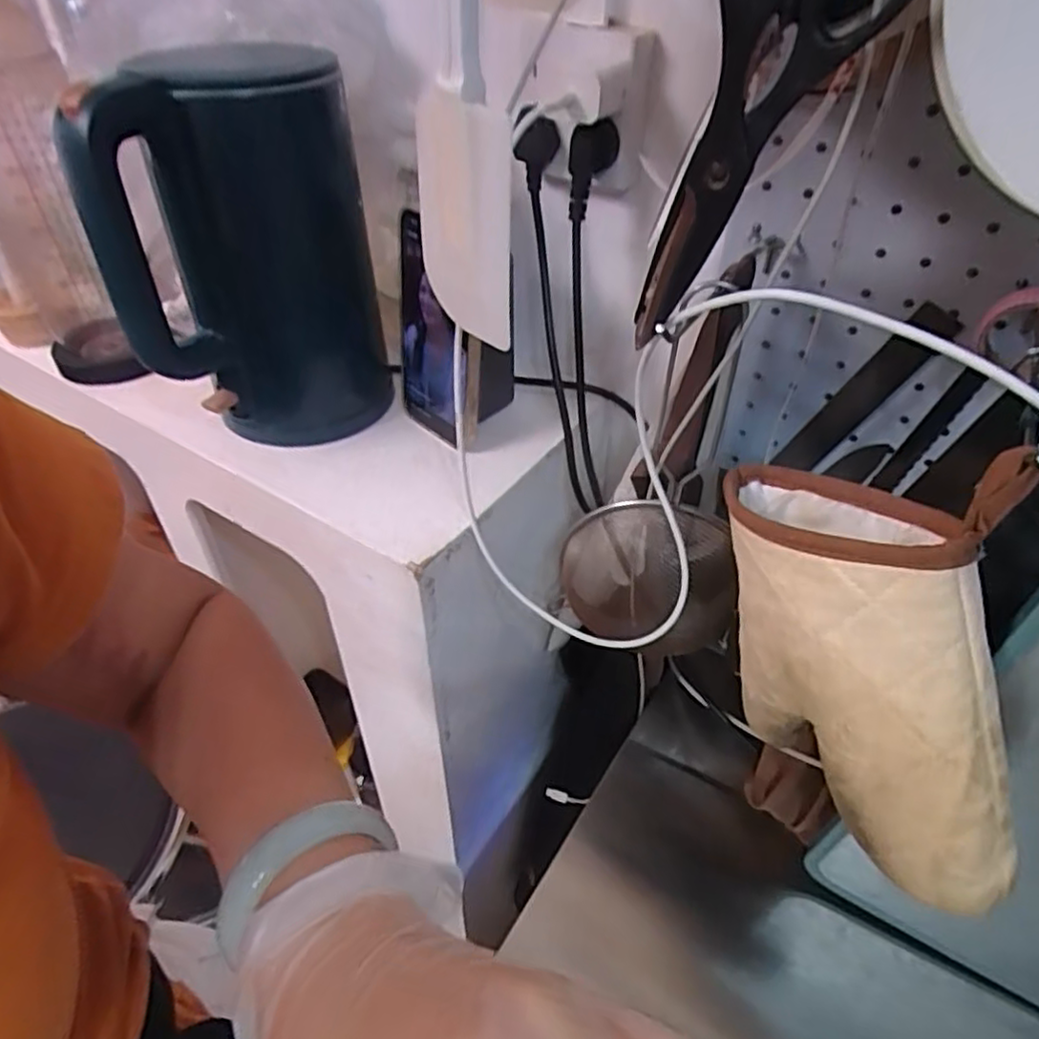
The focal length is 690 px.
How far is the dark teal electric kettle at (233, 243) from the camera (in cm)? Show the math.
Edges: (188, 47), (253, 442)
Physical span ≈ 27.7 cm
Apparent span = √((253 - 188)² + (442 - 47)²) = 400 px
Distance from the camera = focal length · physical span / apparent span = 690 · 27.7 / 400 = 47.8 cm
